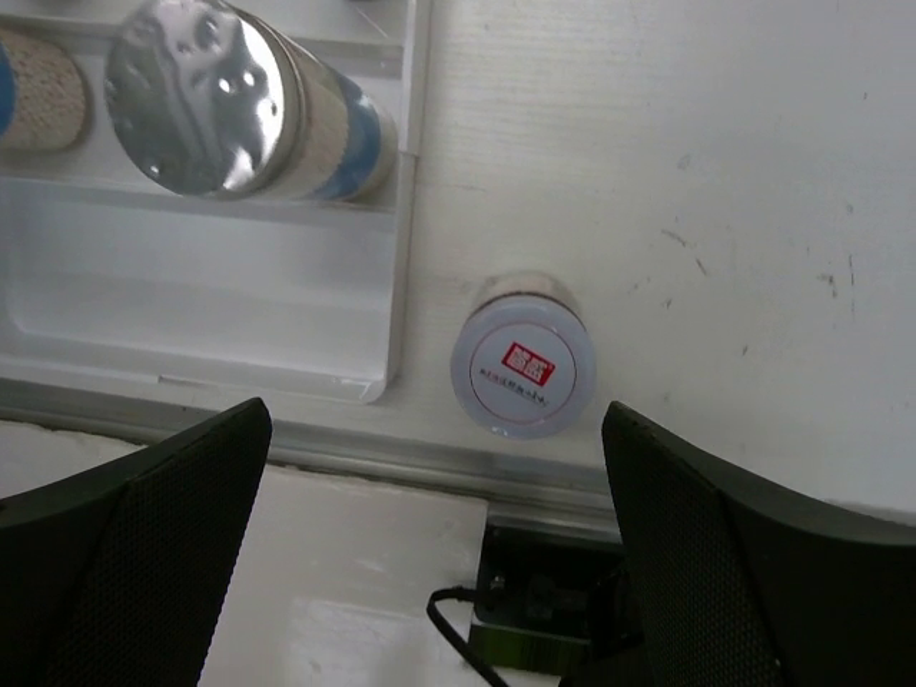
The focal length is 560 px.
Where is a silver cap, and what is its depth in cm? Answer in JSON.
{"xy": [202, 96], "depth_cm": 16.1}
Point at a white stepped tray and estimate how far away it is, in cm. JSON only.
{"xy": [135, 282], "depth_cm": 34.3}
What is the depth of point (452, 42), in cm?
29.2
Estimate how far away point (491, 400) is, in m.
0.240
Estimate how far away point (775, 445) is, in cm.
32.5
